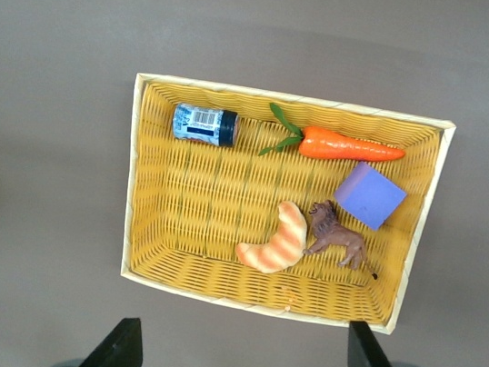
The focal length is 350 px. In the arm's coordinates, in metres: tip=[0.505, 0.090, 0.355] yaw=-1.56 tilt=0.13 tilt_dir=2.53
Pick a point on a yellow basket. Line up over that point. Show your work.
Yellow basket: at (132, 191)
Going straight down, the gripper lands at: (280, 188)
Error right in the picture ≈ -0.195 m
Error up in the picture ≈ 0.007 m
Picture right, in the arm's axes = (cos(yaw), sin(yaw)) = (cos(-1.56), sin(-1.56)) = (0.011, -1.000)
Picture up, in the arm's axes = (-sin(yaw), cos(yaw)) = (1.000, 0.011)
Move = error right × picture right + error up × picture up = -0.195 × (0.011, -1.000) + 0.007 × (1.000, 0.011) = (0.005, 0.195) m
New position = tip + move = (0.505, 0.090) + (0.005, 0.195) = (0.510, 0.285) m
Length of the move = √(0.005² + 0.195²) = 0.195 m
Lined up already (within 0.02 m)? 0.195 ≥ 0.02, so no
